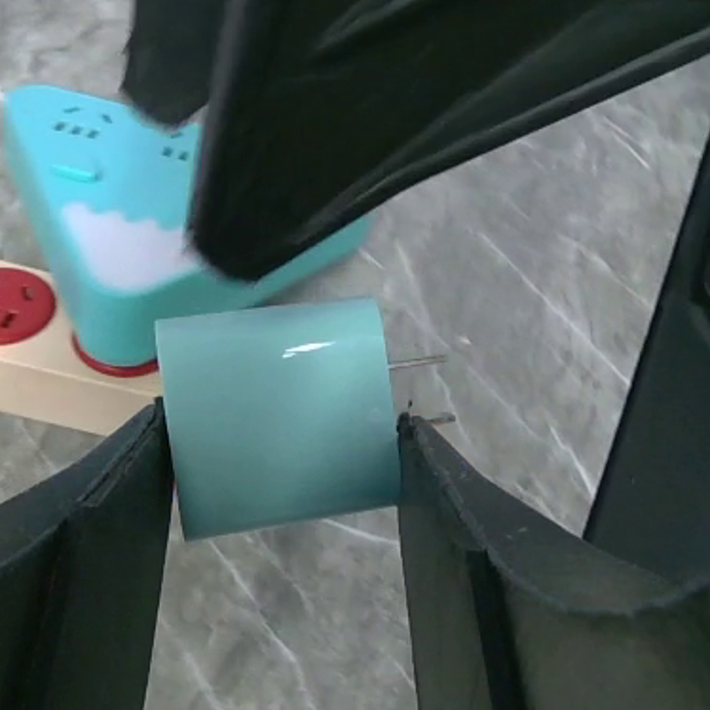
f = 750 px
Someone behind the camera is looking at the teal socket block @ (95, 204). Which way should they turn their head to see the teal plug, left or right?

right

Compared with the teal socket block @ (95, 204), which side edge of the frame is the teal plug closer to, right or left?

right

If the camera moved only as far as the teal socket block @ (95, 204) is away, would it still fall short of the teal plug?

no

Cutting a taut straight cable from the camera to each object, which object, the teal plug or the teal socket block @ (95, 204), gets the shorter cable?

the teal plug

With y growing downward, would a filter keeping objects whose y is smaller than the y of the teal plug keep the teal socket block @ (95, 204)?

yes

